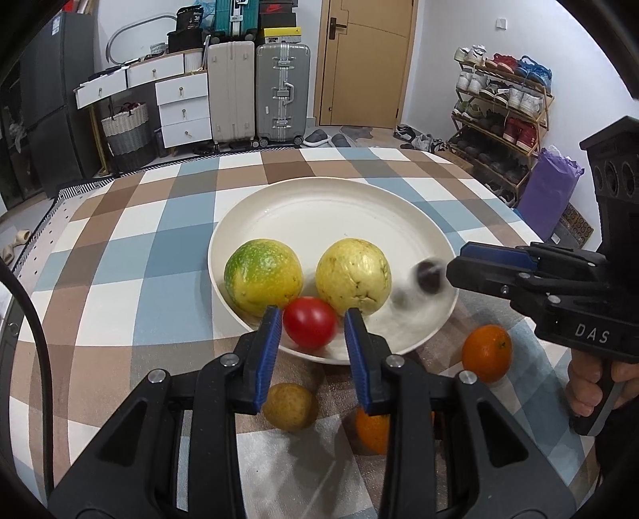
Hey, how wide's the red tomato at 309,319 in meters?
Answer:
roughly 0.036 metres
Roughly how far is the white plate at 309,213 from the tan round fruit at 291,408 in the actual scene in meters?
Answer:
roughly 0.208 metres
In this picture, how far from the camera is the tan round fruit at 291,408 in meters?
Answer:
roughly 0.115 metres
